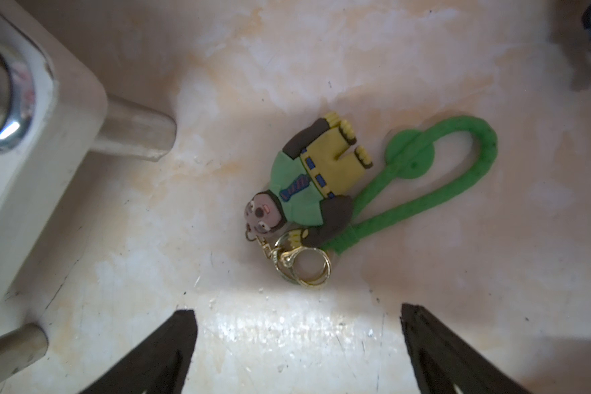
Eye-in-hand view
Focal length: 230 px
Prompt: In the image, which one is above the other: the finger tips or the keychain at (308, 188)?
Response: The keychain at (308, 188).

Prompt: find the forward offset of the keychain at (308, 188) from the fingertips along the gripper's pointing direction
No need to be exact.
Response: 3cm.

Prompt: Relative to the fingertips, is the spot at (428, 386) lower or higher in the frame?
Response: Lower.

